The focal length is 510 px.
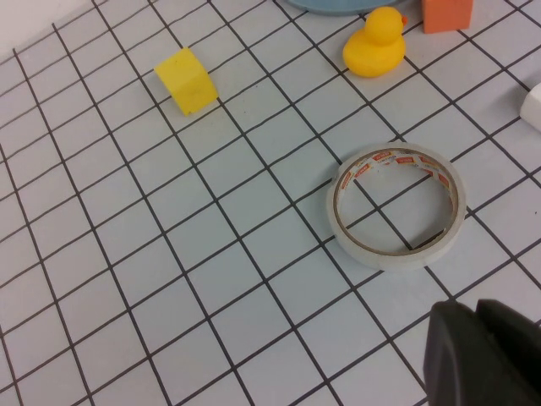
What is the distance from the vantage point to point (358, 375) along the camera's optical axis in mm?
321

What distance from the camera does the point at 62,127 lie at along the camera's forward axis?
0.474m

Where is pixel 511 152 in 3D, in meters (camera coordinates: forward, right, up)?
(0.363, 0.167, 0.039)

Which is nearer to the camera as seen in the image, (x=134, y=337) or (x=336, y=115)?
(x=134, y=337)

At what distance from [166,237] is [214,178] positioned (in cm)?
6.0

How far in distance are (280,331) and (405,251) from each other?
0.100 meters

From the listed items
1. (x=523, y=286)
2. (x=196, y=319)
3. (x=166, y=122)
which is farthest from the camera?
(x=166, y=122)

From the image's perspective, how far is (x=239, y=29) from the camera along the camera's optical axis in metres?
0.478

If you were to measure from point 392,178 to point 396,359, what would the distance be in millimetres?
128

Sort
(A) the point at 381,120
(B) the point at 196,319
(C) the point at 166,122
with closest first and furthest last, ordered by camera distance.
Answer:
(B) the point at 196,319
(A) the point at 381,120
(C) the point at 166,122

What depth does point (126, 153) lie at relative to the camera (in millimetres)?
443

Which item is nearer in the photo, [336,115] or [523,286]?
[523,286]

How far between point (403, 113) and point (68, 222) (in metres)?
0.283

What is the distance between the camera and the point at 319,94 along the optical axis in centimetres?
42.4

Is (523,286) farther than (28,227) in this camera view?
No

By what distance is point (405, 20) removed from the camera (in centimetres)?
40.1

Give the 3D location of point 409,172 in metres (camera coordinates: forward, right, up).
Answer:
(0.373, 0.099, 0.025)

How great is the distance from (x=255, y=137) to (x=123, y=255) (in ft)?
0.458

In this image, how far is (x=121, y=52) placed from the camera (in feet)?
1.644

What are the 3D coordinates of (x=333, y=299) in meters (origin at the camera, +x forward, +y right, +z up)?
(0.346, 0.041, -0.061)

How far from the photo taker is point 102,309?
1.253ft

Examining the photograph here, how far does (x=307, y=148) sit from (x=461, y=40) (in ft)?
0.501

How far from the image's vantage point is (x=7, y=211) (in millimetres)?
444
